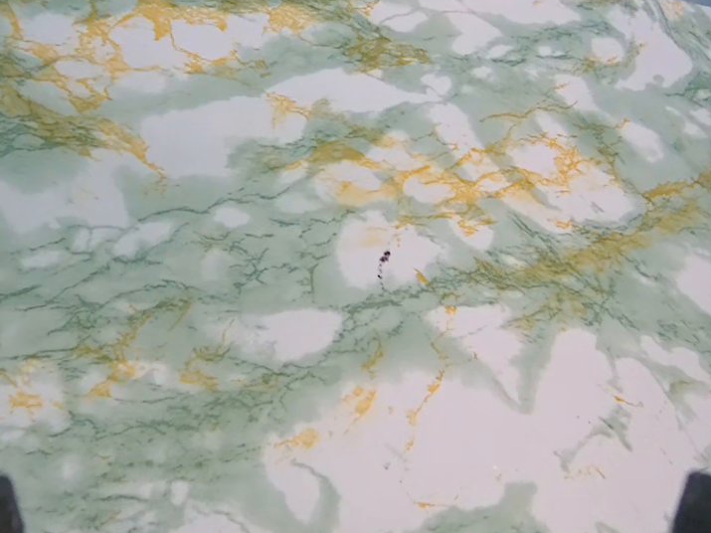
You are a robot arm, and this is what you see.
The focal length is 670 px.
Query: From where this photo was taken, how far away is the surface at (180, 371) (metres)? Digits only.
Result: 0.318
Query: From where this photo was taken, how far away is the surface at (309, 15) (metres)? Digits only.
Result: 0.415
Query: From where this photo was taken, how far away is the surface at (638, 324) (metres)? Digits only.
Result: 0.399
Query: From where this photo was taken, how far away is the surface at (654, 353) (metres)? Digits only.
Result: 0.394
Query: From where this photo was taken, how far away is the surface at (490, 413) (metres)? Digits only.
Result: 0.355
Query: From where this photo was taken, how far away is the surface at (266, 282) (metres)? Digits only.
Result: 0.345
